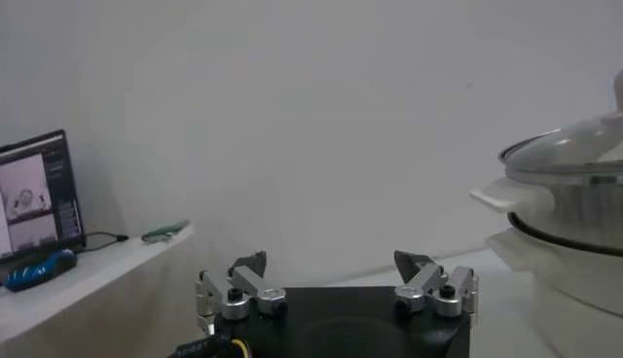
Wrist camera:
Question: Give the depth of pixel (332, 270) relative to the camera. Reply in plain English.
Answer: Depth: 69.0 centimetres.

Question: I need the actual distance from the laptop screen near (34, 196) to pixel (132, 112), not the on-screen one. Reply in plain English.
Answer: roughly 27.0 centimetres

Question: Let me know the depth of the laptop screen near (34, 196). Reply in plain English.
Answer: That's 67.8 centimetres.

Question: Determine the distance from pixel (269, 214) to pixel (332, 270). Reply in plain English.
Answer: ~18.3 centimetres

